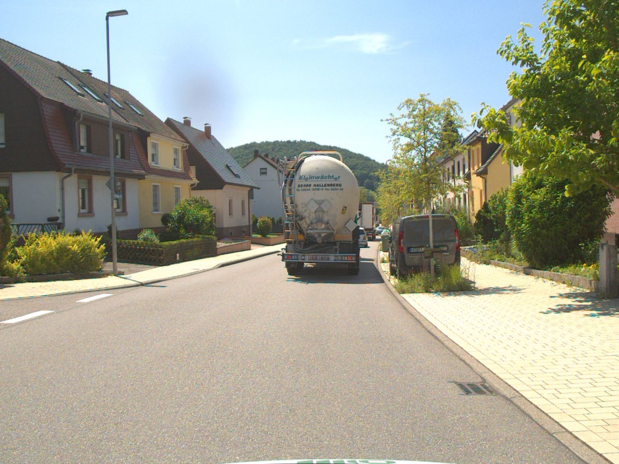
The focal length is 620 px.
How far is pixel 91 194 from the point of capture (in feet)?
95.1

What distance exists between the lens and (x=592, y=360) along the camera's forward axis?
23.0ft

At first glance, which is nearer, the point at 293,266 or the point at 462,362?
the point at 462,362

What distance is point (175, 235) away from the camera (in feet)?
112

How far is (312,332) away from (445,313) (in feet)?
9.58

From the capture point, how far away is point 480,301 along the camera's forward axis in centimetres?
1280

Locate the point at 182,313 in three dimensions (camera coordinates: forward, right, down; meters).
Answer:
(11.72, -2.38, 1.45)

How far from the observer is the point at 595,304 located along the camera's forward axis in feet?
37.2

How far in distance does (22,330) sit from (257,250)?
102 feet

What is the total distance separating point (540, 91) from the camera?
13310 millimetres

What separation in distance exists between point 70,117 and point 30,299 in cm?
1550

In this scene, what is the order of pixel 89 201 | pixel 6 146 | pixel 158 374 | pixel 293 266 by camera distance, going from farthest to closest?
1. pixel 89 201
2. pixel 6 146
3. pixel 293 266
4. pixel 158 374

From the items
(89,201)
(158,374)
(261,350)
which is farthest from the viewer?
(89,201)

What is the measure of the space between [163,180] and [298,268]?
57.6ft

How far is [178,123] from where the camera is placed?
5255cm

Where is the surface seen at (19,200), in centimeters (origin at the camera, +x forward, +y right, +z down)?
(2625, -1214, -126)

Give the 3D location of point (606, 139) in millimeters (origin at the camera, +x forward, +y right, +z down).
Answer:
(13029, 6220, -1859)

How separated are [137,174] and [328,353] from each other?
26.8m

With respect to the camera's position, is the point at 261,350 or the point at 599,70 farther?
the point at 599,70

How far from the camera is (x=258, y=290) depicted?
16.1 metres

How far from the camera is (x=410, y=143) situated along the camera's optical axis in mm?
15498

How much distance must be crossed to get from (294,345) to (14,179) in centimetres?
2179

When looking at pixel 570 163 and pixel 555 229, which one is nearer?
pixel 570 163
